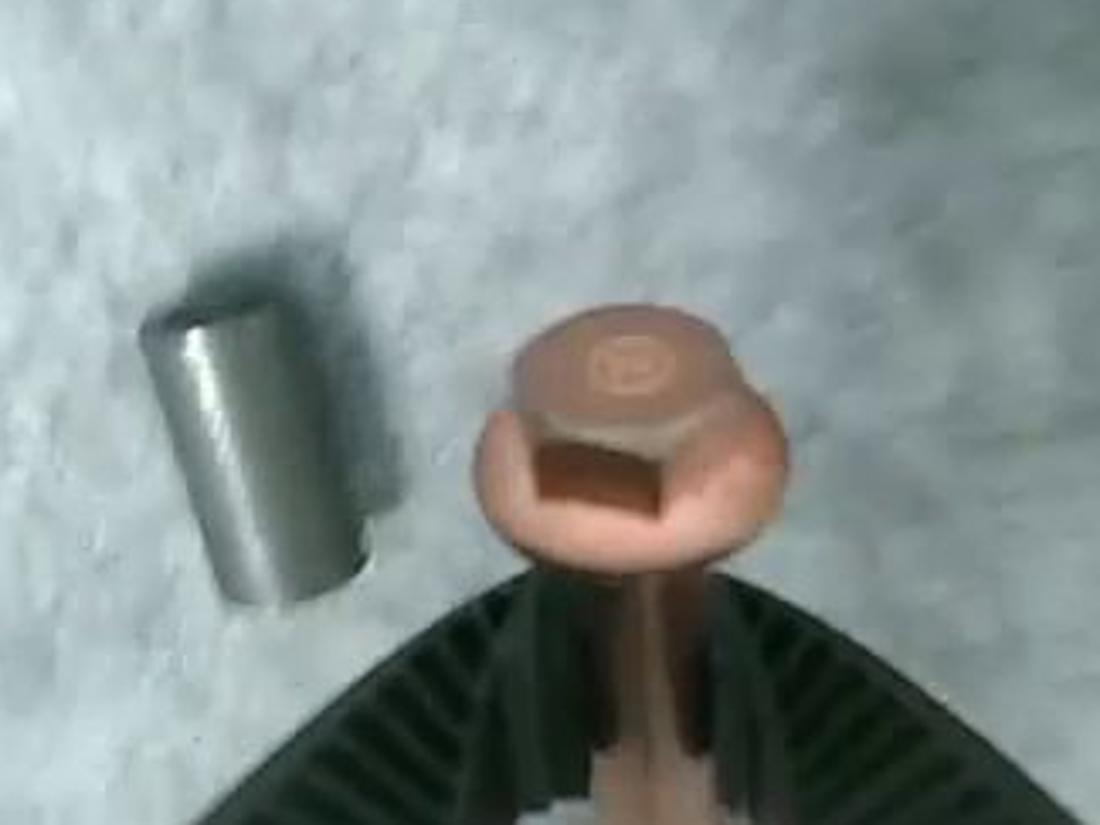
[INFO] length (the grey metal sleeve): 3.6 centimeters.
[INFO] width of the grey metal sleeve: 1.7 centimeters.
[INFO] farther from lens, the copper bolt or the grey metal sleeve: The grey metal sleeve.
